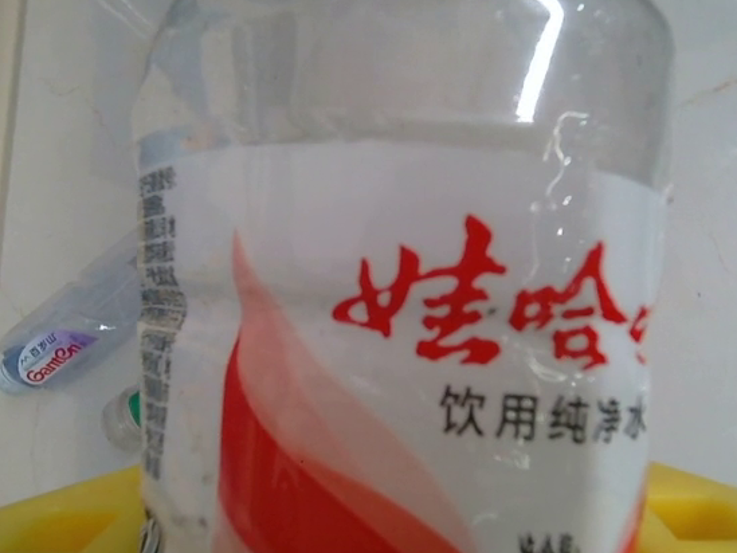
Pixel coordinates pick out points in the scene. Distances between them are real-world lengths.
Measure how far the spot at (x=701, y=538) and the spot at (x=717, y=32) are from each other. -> 0.32 meters.
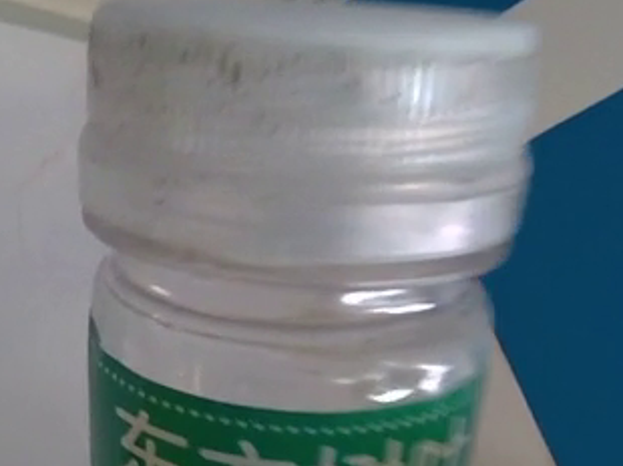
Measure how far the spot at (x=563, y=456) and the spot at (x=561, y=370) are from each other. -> 0.08 meters.
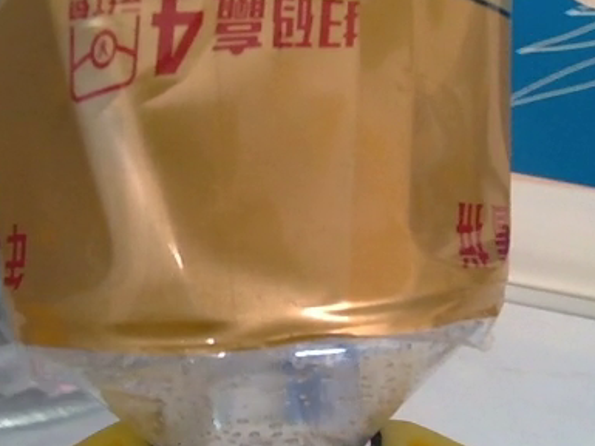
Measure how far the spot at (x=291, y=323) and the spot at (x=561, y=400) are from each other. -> 0.53 meters.
